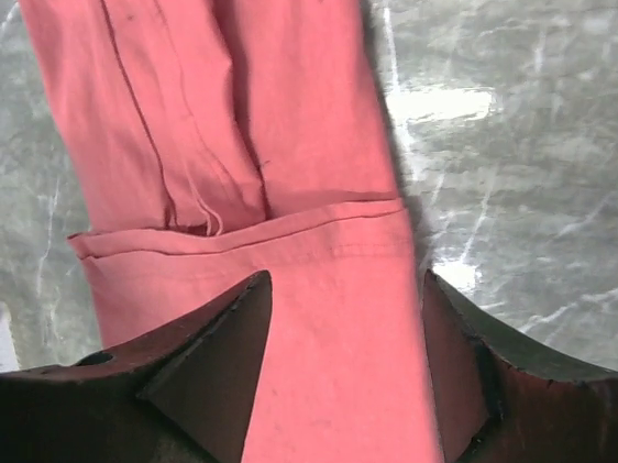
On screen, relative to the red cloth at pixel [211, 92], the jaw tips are lower.
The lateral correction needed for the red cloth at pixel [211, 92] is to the left.
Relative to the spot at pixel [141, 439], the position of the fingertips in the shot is higher.
